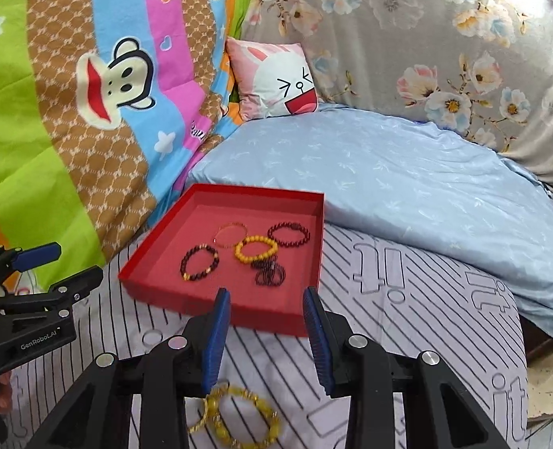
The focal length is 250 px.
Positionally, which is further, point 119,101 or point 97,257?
point 119,101

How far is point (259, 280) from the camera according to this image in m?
0.325

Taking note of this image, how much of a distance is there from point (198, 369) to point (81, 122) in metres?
0.460

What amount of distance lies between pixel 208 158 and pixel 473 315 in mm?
611

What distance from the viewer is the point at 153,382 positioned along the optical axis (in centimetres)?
5.3

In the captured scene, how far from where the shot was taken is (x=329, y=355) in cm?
7.2

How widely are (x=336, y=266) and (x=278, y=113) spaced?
72.3cm

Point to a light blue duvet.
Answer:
(405,190)

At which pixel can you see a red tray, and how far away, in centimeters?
[255, 319], 24.7 centimeters

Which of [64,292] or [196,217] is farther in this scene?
[196,217]

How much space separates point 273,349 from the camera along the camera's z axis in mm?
245

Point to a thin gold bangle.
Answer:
(230,236)

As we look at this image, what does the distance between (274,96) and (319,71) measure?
13.14 inches

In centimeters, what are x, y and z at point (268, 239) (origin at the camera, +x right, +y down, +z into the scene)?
(-1.2, 2.3, 38.2)

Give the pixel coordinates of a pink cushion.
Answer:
(277, 79)

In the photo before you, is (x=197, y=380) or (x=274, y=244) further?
(x=274, y=244)

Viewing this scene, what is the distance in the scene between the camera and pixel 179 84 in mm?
508

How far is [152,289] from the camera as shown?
25.6 cm

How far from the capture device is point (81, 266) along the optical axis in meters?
0.298

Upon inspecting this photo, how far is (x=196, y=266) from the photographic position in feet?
1.131

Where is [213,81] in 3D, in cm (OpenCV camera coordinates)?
(-17.7, -41.9, 62.2)
